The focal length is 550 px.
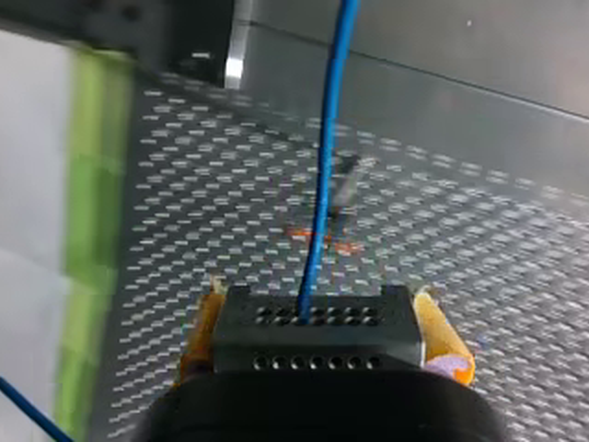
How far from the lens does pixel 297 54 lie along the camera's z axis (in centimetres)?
41.4

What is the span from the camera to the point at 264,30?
0.41 meters

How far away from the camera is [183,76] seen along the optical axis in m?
0.44

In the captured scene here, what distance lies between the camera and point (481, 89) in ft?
1.28

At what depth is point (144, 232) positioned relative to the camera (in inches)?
19.50

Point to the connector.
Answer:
(317,330)

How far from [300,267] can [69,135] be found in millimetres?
228

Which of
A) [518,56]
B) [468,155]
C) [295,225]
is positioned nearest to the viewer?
[518,56]

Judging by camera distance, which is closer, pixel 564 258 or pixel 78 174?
pixel 564 258

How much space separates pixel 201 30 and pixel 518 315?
1.079 feet

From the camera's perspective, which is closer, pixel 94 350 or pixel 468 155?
pixel 468 155

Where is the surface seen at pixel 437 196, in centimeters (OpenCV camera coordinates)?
(10.9, -1.9, 42.1)

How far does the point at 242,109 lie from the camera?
17.23 inches

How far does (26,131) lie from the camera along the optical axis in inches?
19.39

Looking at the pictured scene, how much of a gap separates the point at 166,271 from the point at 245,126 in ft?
0.51

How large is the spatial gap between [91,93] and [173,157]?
8.5 cm

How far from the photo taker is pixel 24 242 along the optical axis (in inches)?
20.94

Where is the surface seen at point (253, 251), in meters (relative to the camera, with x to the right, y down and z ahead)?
(-0.035, 0.026, 0.475)
